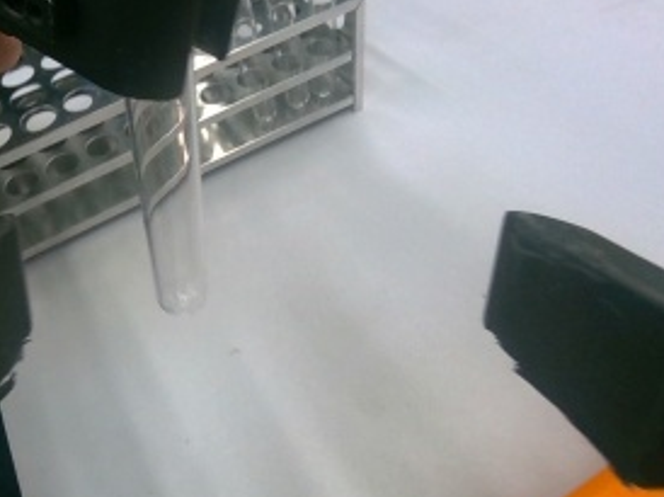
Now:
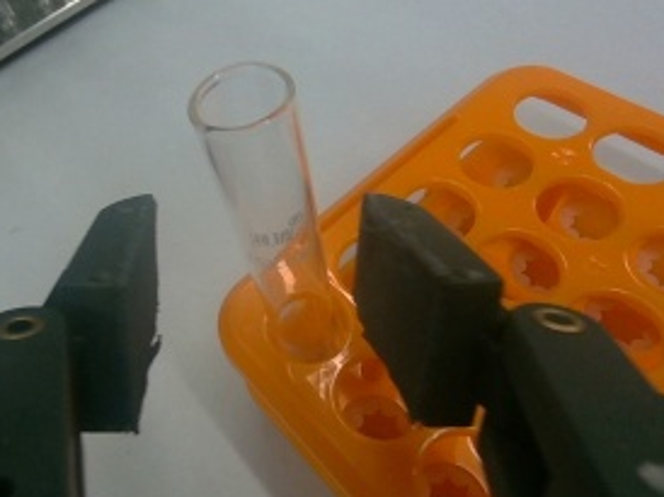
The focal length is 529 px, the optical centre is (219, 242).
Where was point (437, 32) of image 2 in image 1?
out of view
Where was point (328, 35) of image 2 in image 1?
[554, 201]
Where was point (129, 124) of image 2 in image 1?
[350, 258]
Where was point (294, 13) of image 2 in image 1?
[514, 171]
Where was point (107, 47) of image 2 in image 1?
[321, 171]
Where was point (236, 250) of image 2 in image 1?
[475, 420]
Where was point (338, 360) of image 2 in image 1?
out of view
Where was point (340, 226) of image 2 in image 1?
out of view
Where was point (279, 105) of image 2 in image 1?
moved
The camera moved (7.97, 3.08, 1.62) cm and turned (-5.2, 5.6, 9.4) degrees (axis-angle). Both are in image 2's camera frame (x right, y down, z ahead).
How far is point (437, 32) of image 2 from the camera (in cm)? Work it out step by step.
In image 1: out of view, so can't triangulate
Estimated depth: about 23.8 cm
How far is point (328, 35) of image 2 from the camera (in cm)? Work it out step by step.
In image 1: (554, 201)
Lens distortion: small
Without the rotation = (554, 201) rotated by (5.2, -5.6, -9.4) degrees = (476, 108)
Shift in x = 476 - 328 = 148 px
Pixels from centre = 476 - 219 = 257 px
Depth = (focal length * move right - pixels from centre * move ahead) / shift = (529 * 7.97 - 257 * 1.62) / 148 = (4216.13 - 416.34) / 148 = 3799.79 / 148 = 25.7 cm
